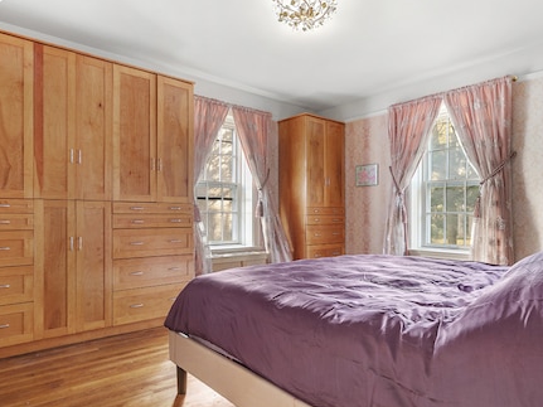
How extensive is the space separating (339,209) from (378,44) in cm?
226

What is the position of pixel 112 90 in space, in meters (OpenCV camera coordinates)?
(-1.38, -0.98, 3.28)

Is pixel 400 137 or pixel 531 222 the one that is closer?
pixel 531 222

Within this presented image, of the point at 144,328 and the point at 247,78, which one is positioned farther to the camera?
the point at 247,78

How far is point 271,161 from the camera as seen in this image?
16.7ft

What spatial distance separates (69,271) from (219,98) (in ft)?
8.57

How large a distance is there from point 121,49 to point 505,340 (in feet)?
12.9

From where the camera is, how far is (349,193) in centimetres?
524

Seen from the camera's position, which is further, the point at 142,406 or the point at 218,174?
the point at 218,174

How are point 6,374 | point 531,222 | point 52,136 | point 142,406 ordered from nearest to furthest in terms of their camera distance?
point 142,406
point 6,374
point 52,136
point 531,222

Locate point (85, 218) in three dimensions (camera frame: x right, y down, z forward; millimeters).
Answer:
(-1555, 132, 3092)

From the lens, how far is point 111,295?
3162mm

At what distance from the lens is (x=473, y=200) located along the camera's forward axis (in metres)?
4.10

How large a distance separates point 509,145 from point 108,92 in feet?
12.5

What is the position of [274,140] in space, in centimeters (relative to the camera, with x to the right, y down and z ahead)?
(4, -85, 514)

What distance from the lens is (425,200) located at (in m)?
4.56

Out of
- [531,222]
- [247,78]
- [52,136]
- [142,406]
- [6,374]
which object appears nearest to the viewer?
[142,406]

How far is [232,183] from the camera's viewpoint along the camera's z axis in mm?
4729

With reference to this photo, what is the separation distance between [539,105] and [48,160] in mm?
4411

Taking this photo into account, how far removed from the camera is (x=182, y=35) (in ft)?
11.3

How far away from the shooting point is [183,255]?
143 inches

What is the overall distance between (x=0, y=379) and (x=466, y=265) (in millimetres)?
3123

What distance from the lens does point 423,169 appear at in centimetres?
455
